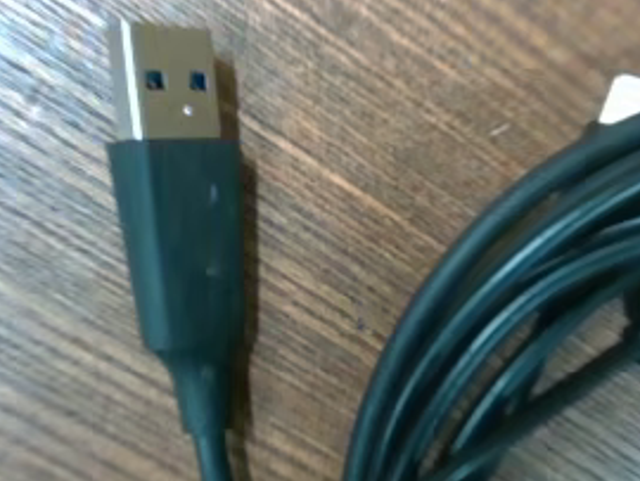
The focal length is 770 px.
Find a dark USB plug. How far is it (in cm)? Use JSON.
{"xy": [176, 181], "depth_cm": 8.9}
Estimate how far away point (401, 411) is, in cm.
9.7
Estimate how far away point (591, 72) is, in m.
0.106
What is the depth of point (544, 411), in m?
0.100
